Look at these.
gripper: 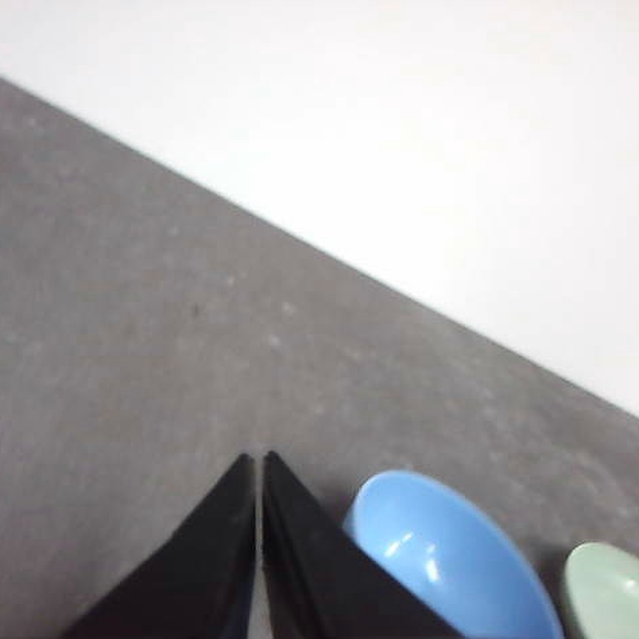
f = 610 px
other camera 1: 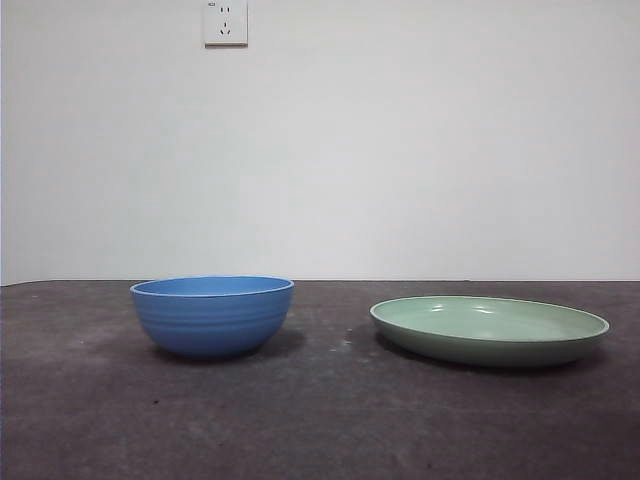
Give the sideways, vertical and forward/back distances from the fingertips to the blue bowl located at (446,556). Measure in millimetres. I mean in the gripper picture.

117 right, 202 down and 208 forward

